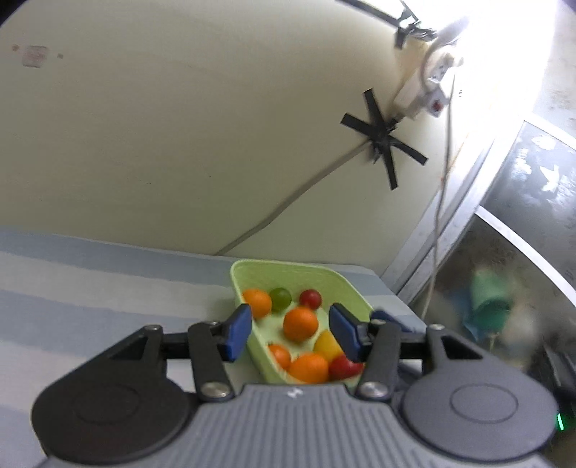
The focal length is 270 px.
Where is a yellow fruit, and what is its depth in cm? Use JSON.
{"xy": [327, 346], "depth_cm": 24.3}
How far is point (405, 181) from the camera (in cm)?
48.5
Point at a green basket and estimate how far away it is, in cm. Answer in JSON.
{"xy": [265, 275], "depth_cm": 31.8}
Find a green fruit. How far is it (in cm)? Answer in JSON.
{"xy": [280, 296], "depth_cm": 31.3}
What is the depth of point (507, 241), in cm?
44.9
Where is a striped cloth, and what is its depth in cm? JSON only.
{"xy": [72, 296], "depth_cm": 19.4}
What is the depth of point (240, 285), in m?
0.296
